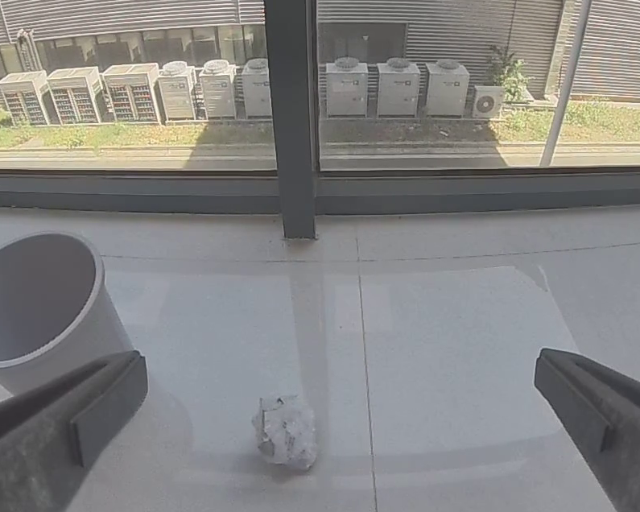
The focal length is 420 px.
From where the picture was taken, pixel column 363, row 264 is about 808 mm away.
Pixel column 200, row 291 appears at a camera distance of 772 mm.
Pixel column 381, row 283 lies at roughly 772 mm from the camera.
